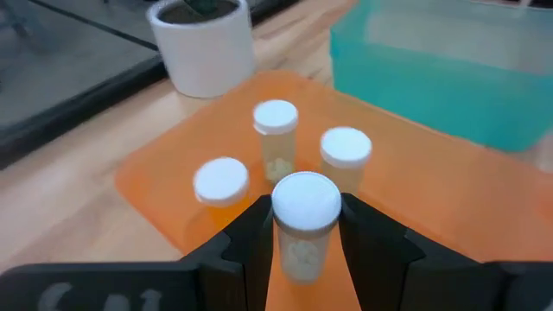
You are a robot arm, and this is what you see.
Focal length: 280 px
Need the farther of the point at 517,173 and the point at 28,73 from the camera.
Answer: I'd go with the point at 28,73.
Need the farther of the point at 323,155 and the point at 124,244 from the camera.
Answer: I'd go with the point at 124,244.
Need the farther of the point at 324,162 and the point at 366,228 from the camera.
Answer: I'd go with the point at 324,162.
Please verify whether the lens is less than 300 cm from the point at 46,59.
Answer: Yep
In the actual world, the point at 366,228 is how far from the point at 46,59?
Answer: Around 280.6 cm.
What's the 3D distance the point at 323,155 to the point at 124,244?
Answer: ~14.5 cm
